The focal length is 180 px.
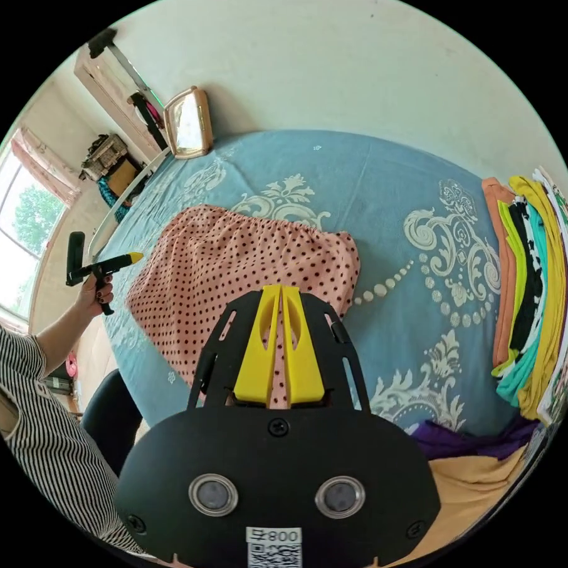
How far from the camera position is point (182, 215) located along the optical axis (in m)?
0.43

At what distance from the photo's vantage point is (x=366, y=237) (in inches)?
10.76

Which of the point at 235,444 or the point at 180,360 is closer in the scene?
the point at 235,444

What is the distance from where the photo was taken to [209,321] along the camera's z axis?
0.28 metres

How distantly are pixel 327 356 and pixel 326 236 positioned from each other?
0.23m

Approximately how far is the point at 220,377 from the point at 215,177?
622 mm

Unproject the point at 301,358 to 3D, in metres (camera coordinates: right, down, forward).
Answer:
(0.008, 0.032, 0.071)

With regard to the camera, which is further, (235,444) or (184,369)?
(184,369)

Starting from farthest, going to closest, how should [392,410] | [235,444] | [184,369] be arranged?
[184,369]
[392,410]
[235,444]

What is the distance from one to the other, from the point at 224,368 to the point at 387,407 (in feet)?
0.74

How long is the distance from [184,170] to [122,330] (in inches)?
28.34

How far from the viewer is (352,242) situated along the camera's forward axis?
259 mm

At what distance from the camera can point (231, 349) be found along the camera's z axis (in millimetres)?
73

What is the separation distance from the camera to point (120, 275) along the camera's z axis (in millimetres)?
489

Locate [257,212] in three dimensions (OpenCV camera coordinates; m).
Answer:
(-0.058, -0.158, 0.370)

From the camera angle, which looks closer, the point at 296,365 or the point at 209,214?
the point at 296,365

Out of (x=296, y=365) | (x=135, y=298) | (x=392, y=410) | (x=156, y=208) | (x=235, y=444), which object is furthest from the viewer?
(x=156, y=208)

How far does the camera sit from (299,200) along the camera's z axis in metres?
0.35

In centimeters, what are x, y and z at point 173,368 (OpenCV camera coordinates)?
(-19.6, 14.8, 25.5)

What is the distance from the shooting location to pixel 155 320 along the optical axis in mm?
303

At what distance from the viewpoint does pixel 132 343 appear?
33.5 cm

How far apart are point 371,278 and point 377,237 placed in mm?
75

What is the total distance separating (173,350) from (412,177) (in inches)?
23.63
